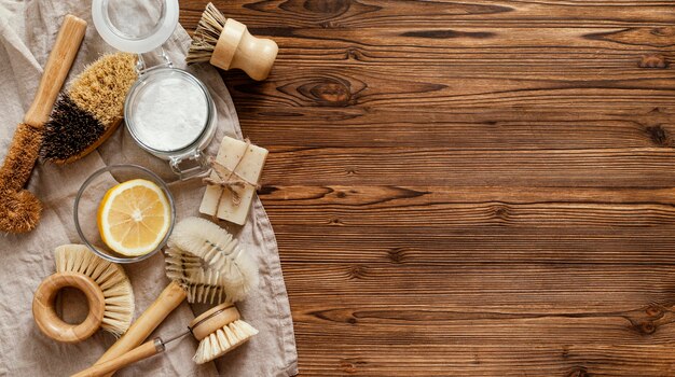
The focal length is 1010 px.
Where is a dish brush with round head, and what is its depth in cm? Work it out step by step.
Pixel: (193, 278)
Edge pixels: (96, 364), (232, 241)
Size in pixels = √((232 − 96)² + (364 − 241)²) = 183 px
Real size ≈ 16.8 cm
Distance from the camera = focal length × real size ÷ size in pixels = 1010 × 16.8 ÷ 183 = 92.7 cm
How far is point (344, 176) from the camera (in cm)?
96.3
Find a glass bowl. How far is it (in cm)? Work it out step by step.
Pixel: (95, 198)
Edge pixels: (90, 248), (136, 165)
Size in pixels = √((136 − 90)² + (248 − 165)²) = 95 px
Real size ≈ 8.8 cm
Distance from the camera = focal length × real size ÷ size in pixels = 1010 × 8.8 ÷ 95 = 93.6 cm
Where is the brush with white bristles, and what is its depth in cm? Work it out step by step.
Pixel: (94, 288)
Edge pixels: (36, 292), (133, 297)
Size in pixels = √((133 − 36)² + (297 − 292)²) = 97 px
Real size ≈ 9.0 cm
Distance from the camera = focal length × real size ÷ size in pixels = 1010 × 9.0 ÷ 97 = 93.7 cm
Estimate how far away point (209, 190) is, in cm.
94.2
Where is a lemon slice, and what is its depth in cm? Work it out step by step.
Pixel: (134, 218)
Edge pixels: (118, 252), (150, 181)
Size in pixels = √((150 − 118)² + (252 − 181)²) = 78 px
Real size ≈ 7.1 cm
Distance from the camera = focal length × real size ÷ size in pixels = 1010 × 7.1 ÷ 78 = 91.9 cm
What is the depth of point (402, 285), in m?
0.964
